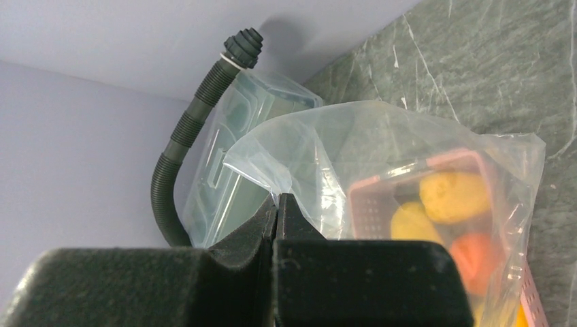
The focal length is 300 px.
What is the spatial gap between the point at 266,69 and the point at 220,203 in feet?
1.115

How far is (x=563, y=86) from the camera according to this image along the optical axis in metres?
0.357

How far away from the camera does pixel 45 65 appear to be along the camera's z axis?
64.1 centimetres

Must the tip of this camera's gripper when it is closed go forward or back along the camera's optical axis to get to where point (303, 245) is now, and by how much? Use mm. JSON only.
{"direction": "back", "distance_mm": 115}

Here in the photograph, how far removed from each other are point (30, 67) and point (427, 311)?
875 mm

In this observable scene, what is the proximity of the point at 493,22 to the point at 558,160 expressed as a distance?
0.709ft

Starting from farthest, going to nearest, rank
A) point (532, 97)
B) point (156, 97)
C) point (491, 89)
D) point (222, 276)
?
point (156, 97)
point (491, 89)
point (532, 97)
point (222, 276)

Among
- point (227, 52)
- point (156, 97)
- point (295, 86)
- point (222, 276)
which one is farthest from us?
point (156, 97)

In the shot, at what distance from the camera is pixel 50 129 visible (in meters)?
0.622

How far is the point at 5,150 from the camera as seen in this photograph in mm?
571

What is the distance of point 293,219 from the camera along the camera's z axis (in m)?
0.103

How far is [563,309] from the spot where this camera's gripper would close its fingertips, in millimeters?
395

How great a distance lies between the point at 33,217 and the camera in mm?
567

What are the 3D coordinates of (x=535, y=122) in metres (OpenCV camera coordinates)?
(0.310, -0.051, 0.375)

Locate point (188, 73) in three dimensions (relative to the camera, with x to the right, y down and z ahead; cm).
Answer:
(-25.2, -21.2, 70.3)

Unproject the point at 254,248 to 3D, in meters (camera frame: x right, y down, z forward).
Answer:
(-0.010, 0.022, 0.075)

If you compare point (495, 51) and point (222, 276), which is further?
point (495, 51)

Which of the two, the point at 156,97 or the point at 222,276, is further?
the point at 156,97

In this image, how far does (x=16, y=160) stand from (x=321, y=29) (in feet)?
2.152

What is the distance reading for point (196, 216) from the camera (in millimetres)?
635

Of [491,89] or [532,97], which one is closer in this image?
[532,97]

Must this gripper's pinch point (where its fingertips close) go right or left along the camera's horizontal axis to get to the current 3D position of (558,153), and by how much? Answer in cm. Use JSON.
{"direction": "right", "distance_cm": 32.6}

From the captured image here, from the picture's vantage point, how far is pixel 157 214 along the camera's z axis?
0.617 m

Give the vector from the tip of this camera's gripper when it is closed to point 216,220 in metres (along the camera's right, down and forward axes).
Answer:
(-0.144, 0.094, 0.424)

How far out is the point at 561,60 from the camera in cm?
36.3

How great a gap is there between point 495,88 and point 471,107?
0.038 metres

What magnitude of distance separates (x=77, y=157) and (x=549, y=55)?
850mm
